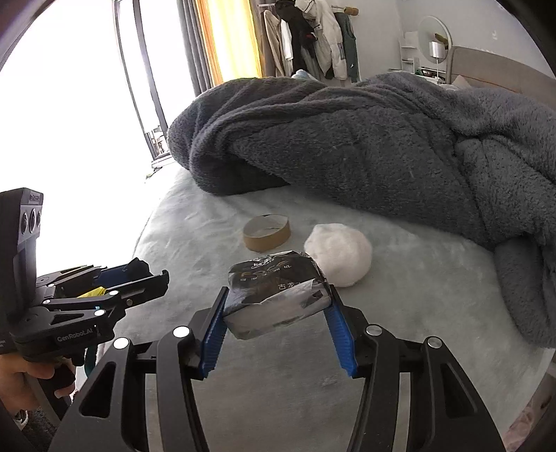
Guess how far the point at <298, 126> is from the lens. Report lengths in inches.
10.6 in
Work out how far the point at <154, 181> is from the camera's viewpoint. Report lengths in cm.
172.7 cm
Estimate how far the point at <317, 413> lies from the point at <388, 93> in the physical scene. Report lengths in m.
0.448 m
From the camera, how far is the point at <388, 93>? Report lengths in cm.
29.5 cm
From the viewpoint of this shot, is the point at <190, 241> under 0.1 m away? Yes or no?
No
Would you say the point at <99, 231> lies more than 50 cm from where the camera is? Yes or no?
Yes
